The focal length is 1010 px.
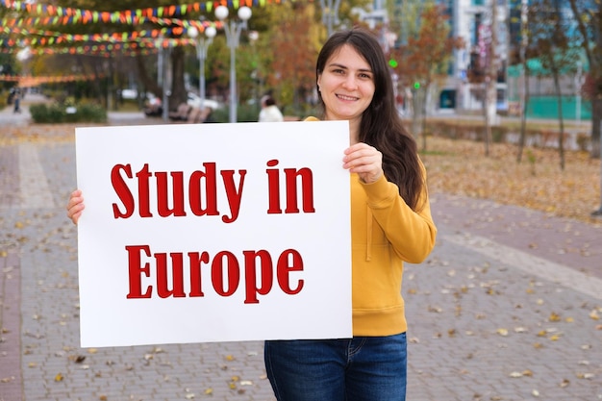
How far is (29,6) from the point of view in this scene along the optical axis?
21703 mm

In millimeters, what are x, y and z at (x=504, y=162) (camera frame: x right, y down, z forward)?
(5546, -1049, 27531)

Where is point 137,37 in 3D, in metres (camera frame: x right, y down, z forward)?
(-7.03, -6.97, 43.31)

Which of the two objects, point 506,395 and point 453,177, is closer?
point 506,395

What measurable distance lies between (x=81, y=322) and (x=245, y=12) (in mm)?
25940

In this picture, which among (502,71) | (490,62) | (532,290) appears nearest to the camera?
(532,290)

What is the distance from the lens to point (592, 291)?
922cm

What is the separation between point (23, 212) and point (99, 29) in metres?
34.8

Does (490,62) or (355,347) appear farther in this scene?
(490,62)

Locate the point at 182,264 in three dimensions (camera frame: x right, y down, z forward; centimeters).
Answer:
(-34, 18, 287)

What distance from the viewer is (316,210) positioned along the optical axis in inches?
113

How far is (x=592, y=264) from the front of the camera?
34.9 feet

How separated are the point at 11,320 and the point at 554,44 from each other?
20.0m

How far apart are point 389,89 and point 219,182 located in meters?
0.58

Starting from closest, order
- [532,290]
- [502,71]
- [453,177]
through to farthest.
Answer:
[532,290]
[453,177]
[502,71]

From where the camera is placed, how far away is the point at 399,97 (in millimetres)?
39969

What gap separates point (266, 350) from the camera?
3062 mm

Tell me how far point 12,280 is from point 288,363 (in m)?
7.45

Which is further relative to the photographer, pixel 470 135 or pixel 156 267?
pixel 470 135

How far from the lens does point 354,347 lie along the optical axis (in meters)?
2.92

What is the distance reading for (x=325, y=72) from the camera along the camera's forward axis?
300cm

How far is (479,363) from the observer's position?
677 cm

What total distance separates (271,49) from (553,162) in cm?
2706
